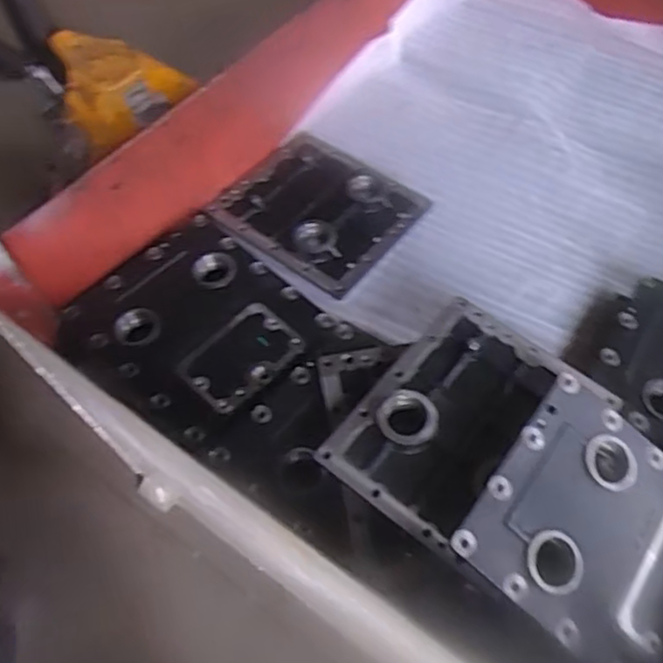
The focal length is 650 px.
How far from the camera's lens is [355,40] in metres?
0.997

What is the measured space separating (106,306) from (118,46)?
63.0 cm

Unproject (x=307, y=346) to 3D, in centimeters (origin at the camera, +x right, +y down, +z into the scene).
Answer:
(-2.3, 1.6, 75.7)

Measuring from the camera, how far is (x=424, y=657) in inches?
40.58

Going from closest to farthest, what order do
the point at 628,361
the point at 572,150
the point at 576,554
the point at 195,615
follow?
the point at 576,554, the point at 628,361, the point at 572,150, the point at 195,615

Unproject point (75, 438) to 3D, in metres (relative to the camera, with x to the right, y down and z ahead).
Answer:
(-0.484, 0.205, 1.327)

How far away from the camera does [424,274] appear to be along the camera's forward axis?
2.786ft

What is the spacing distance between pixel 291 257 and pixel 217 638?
0.707 meters

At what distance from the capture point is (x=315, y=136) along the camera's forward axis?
0.987 metres

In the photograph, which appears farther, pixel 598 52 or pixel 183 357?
pixel 598 52

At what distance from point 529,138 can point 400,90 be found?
222 mm

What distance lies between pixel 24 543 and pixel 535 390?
1.029 metres

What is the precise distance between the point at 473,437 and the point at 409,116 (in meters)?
0.583

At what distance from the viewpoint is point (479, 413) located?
0.645 metres

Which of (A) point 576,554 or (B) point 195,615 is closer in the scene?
(A) point 576,554

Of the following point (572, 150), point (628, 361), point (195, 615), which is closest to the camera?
point (628, 361)

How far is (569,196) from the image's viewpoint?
3.062ft

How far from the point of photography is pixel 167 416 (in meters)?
0.727

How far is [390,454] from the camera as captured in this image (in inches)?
25.09

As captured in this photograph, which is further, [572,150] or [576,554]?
[572,150]

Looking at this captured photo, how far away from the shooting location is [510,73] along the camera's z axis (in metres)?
1.056

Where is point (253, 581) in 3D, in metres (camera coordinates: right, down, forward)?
(-0.133, 0.451, 1.210)

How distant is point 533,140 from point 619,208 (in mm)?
174
